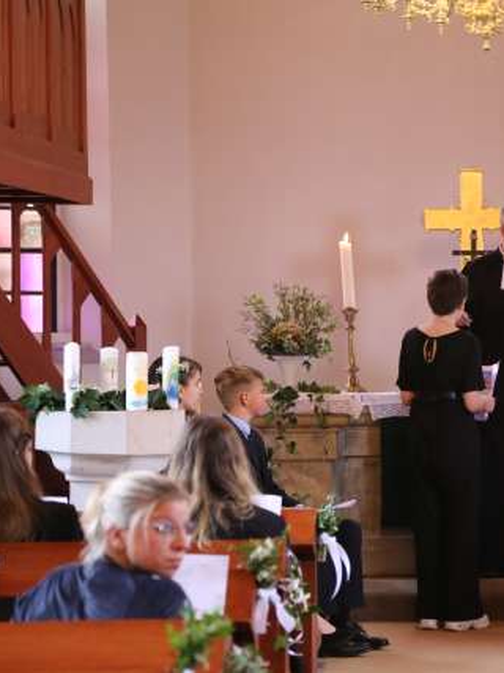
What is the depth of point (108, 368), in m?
7.340
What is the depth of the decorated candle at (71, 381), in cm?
700.8
